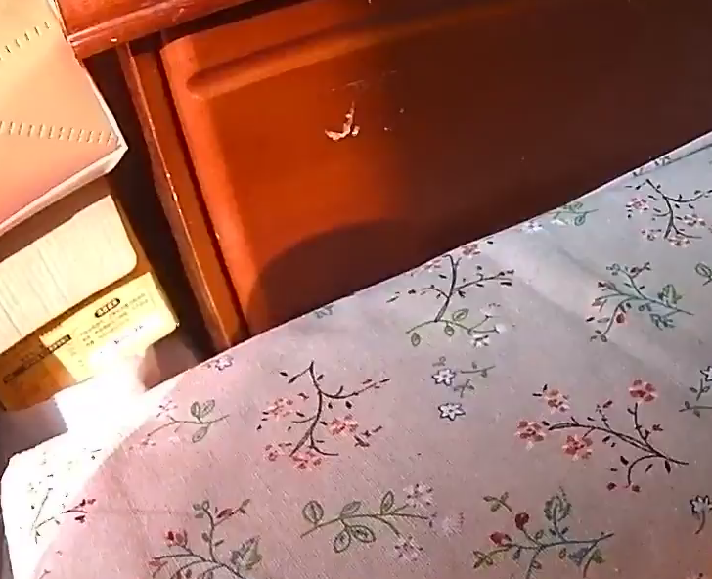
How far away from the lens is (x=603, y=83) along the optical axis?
35.2 cm

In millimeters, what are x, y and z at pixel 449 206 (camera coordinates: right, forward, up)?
(44, 349, 40)

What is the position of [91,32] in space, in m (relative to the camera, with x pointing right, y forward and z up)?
(-0.094, 0.235, 0.092)

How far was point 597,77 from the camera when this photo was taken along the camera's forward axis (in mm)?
348

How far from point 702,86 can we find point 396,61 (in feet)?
0.656

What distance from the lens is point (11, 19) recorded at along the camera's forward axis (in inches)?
11.04

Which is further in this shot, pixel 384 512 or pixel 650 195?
pixel 650 195

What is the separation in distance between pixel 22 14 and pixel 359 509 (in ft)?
0.823

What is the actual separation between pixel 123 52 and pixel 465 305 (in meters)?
0.179

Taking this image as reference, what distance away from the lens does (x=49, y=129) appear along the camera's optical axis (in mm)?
317

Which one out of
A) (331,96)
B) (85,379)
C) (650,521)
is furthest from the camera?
(85,379)

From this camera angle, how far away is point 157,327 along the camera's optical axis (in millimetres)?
465

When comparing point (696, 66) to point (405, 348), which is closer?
point (405, 348)

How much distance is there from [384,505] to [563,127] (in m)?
0.217

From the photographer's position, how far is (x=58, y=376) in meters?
0.444

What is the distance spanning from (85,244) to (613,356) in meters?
0.291

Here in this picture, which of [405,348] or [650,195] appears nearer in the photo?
[405,348]

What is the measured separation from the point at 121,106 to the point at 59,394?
20.3cm

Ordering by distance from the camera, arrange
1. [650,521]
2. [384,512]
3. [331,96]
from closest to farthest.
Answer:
[650,521], [384,512], [331,96]

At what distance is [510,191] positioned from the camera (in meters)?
0.359

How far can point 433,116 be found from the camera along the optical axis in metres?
0.322

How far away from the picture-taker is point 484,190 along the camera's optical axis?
353 millimetres

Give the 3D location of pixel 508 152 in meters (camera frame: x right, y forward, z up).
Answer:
(0.072, 0.348, 0.068)
